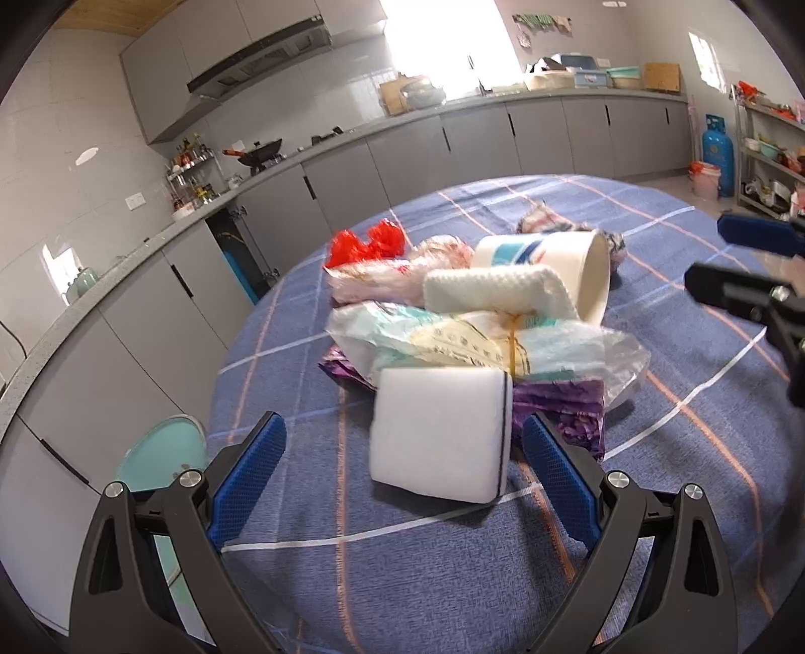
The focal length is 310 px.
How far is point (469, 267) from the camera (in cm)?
21.3
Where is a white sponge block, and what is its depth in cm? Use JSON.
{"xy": [443, 433], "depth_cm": 11.8}
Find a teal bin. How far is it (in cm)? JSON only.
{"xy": [161, 453], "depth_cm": 28.5}
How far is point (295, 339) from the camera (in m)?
0.283
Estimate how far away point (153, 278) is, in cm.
78.6
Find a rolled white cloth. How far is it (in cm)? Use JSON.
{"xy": [498, 292], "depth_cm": 15.3}
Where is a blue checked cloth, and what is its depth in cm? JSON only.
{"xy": [453, 579], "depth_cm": 9.3}
